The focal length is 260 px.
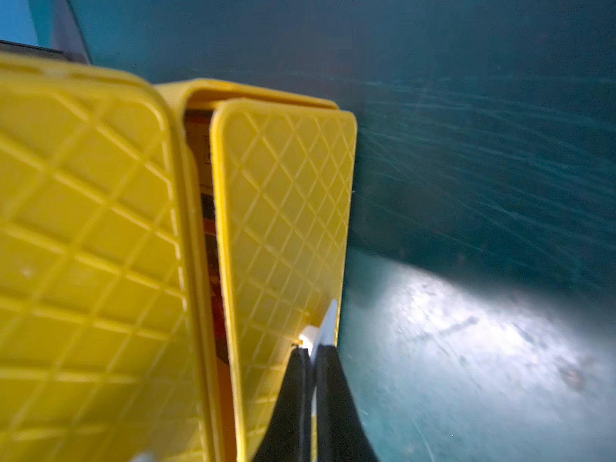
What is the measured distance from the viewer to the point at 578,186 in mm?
77

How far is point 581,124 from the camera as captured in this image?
0.240 feet

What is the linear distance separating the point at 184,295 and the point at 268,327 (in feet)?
0.10

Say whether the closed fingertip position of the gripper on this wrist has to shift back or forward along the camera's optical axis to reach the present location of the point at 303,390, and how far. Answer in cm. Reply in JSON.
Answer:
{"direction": "back", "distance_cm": 2.3}

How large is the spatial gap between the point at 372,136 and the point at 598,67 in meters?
0.06

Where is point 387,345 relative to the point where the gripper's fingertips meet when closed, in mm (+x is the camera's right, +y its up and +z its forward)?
(36, -5, 33)

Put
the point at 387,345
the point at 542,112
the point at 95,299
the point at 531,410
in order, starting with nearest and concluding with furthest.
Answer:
the point at 95,299 < the point at 542,112 < the point at 531,410 < the point at 387,345

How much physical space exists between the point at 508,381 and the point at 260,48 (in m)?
0.18

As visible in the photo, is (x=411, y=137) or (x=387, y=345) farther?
(x=387, y=345)

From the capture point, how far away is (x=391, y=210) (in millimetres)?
112

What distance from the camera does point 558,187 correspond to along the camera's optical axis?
79 millimetres

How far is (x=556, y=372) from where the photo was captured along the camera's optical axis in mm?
92

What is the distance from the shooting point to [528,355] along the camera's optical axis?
0.10 metres

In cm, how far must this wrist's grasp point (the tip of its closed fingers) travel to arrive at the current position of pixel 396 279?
5.1

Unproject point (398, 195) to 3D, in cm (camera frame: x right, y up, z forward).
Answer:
(3.8, 1.4, 10.9)

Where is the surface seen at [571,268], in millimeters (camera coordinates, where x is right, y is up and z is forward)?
(81, -11, 82)

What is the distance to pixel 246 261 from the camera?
2.83 inches

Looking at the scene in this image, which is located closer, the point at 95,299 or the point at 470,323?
the point at 95,299

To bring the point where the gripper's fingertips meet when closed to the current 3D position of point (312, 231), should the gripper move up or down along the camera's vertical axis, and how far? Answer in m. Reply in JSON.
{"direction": "up", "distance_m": 0.047}

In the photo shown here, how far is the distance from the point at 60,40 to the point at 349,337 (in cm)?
49.3

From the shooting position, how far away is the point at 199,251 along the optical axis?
2.58 inches

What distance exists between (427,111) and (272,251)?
0.07 m

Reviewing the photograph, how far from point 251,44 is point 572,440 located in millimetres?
206

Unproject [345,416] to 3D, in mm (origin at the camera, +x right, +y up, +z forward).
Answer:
(9, -42, 65)

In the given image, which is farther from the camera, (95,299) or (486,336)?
(486,336)

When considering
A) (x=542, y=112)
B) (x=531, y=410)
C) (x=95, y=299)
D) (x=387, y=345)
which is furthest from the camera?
(x=387, y=345)

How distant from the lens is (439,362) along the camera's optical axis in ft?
0.38
